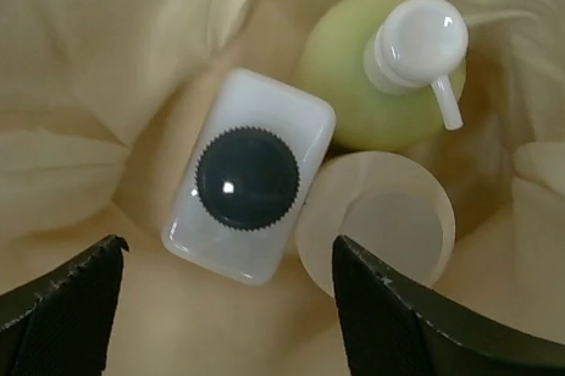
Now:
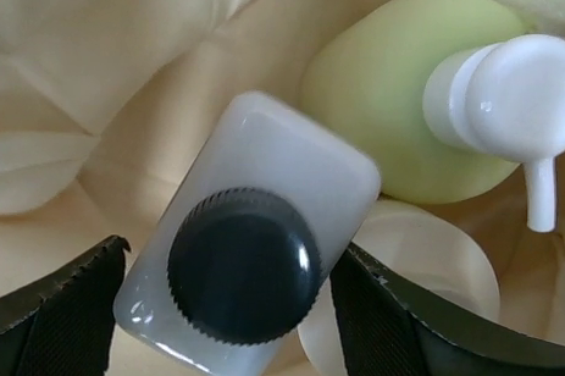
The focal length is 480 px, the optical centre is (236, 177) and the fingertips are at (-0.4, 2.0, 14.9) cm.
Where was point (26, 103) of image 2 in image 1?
[71, 114]
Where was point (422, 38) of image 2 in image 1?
[356, 26]
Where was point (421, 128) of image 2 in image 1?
[367, 86]
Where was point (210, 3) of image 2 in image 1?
[205, 35]
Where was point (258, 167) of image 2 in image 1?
[248, 114]
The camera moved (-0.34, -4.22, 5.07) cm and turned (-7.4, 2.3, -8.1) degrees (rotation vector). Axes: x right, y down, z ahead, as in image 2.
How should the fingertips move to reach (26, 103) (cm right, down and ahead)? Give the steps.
In image 1: (71, 114)
Lens distortion: small
With the camera's turn undone = (71, 114) rotated by (7.4, -2.3, 8.1) degrees = (60, 23)
Disparity in y = 23 - 103 = -80 px
Pixels from centre = 23 - 177 = -154 px
Depth = (focal length × move down - pixels from centre × move ahead) / disparity = (480 × (-4.22) - (-154) × 5.07) / (-80) = (-2025.6 - (-780.78)) / (-80) = -1244.82 / (-80) = 15.6 cm
Right of the camera = (x - centre x) × depth / focal length = (26 - 236) × 15.6 / 480 = -6.8 cm
Down from the camera = (y - centre y) × depth / focal length = (103 - 177) × 15.6 / 480 = -2.4 cm
From the fingertips = (right, down, depth) - fingertips = (-6.8, -2.4, 15.6) - (-0.4, 2.0, 14.9) = (-6.4, -4.4, 0.7) cm
Between the fingers? no
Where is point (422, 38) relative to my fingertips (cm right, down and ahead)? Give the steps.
In image 1: (356, 26)
Lens distortion: small
With the camera's turn undone = (356, 26) rotated by (7.4, -2.3, 8.1) degrees = (366, -25)
Disparity in y = -25 - 38 = -63 px
Pixels from centre = -25 - 177 = -202 px
Depth = (focal length × move down - pixels from centre × move ahead) / disparity = (480 × (-4.22) - (-202) × 5.07) / (-63) = (-2025.6 - (-1024.14)) / (-63) = -1001.46 / (-63) = 15.9 cm
Right of the camera = (x - centre x) × depth / focal length = (422 - 236) × 15.9 / 480 = 6.2 cm
Down from the camera = (y - centre y) × depth / focal length = (38 - 177) × 15.9 / 480 = -4.6 cm
From the fingertips = (right, down, depth) - fingertips = (6.2, -4.6, 15.9) - (-0.4, 2.0, 14.9) = (6.6, -6.6, 1.0) cm
Between the fingers? no
